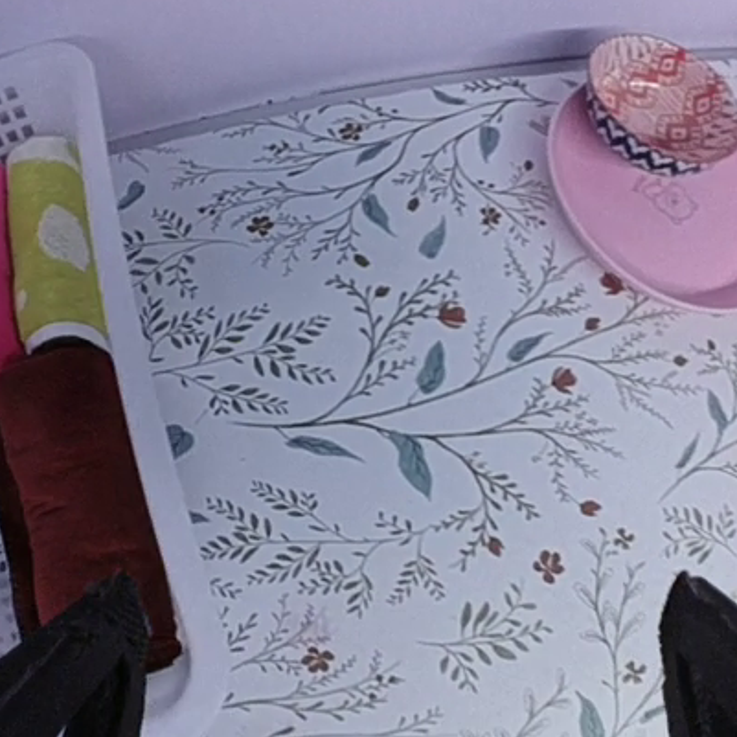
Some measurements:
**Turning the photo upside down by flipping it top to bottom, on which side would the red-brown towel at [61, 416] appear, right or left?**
Left.

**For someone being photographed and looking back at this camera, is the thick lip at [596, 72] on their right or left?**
Left.

